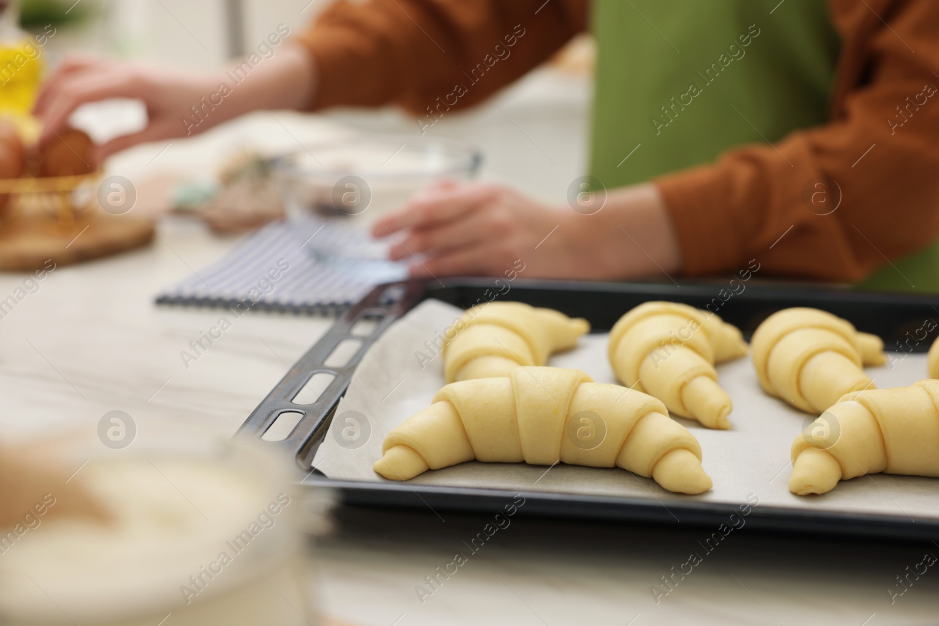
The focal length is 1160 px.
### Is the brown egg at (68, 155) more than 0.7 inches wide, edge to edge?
yes

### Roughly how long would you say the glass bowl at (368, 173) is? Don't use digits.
six inches

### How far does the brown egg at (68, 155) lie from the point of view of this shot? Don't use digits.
thirty-two inches

